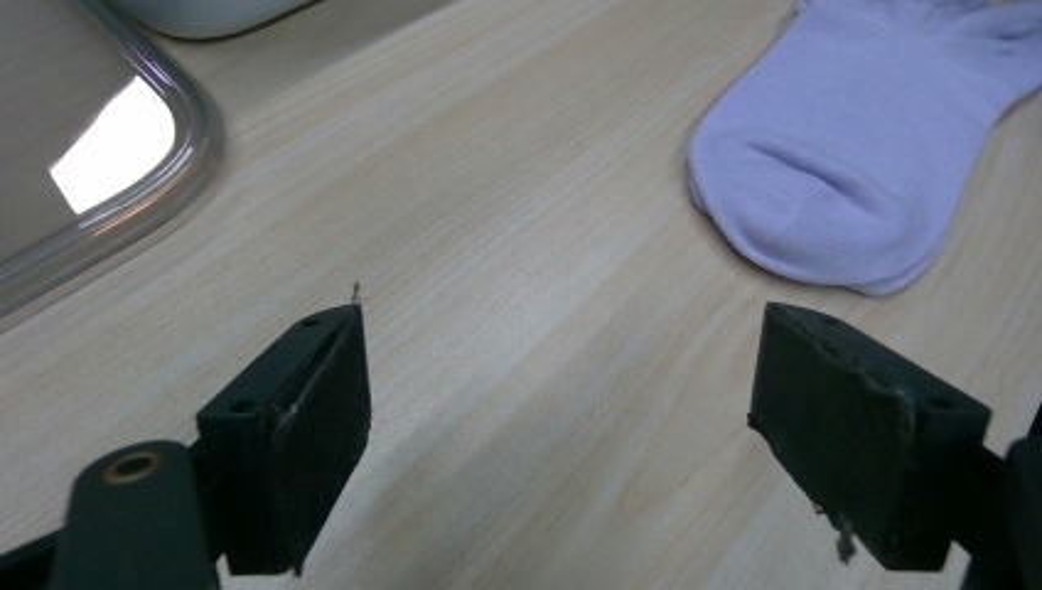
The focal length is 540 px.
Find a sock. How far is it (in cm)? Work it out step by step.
Location: (841, 138)
Edges: (768, 53), (968, 174)
Apparent size = sqrt((968 - 768)**2 + (174 - 53)**2) = 234 px
True size ~ 8.4 cm
Depth = focal length * true size / apparent size = 540 * 8.4 / 234 = 19.4 cm
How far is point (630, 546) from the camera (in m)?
0.12
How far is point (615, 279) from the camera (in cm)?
15.5
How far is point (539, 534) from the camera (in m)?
0.12
